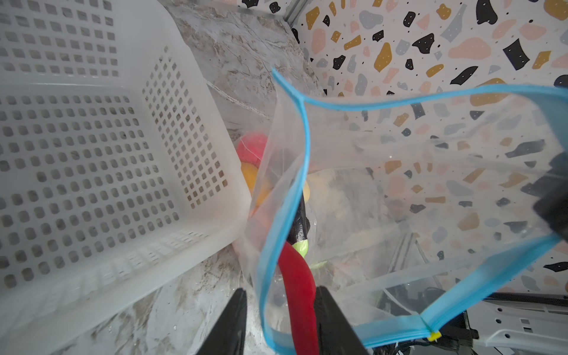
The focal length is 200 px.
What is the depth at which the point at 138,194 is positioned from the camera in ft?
0.792

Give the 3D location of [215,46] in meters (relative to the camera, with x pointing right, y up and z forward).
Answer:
(-0.127, 0.260, 0.394)

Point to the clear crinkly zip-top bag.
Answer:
[400, 184]

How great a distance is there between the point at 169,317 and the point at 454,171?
0.713m

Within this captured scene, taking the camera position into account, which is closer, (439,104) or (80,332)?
(80,332)

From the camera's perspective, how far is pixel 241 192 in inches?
8.19

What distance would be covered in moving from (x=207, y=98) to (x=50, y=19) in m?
0.166

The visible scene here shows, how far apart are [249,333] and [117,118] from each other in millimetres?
311

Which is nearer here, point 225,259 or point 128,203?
point 128,203

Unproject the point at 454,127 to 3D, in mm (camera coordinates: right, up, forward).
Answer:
(452, 145, 517)

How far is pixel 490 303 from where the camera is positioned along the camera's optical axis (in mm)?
335

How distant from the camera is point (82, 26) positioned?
21.4 cm

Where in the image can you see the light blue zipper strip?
(307, 147)

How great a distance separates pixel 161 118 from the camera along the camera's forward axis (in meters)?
0.247

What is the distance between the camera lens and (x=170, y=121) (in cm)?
23.4

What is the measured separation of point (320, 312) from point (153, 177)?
25.7 centimetres

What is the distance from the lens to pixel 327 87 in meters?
0.668

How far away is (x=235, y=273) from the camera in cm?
28.3

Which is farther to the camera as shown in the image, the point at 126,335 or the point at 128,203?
the point at 128,203
